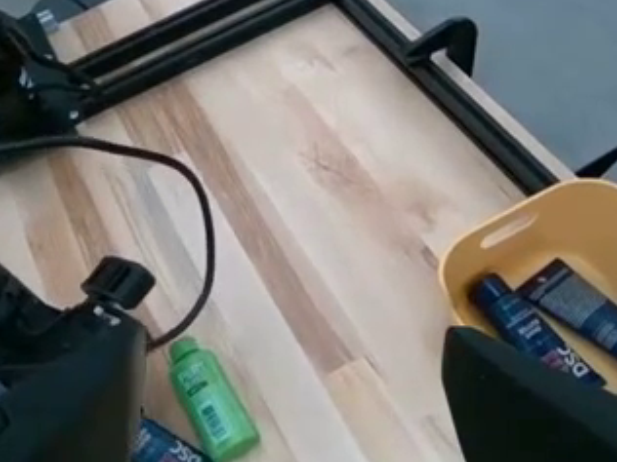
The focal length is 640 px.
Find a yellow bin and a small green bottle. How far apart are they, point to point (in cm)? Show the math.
Yellow bin: pixel (582, 223), depth ≈ 45.8 cm
Small green bottle: pixel (209, 402), depth ≈ 45.9 cm
Offset in the image plane ≈ 29.9 cm
Depth offset = 45.9 − 45.8 = 0.1 cm
Straight-line distance = √(offset in the image plane² + depth offset²) = √(29.9² + 0.1²) = 29.9 cm
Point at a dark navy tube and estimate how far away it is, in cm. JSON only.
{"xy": [557, 289], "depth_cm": 46.5}
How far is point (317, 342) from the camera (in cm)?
49.8
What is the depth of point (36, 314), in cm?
39.6
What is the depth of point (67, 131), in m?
0.670
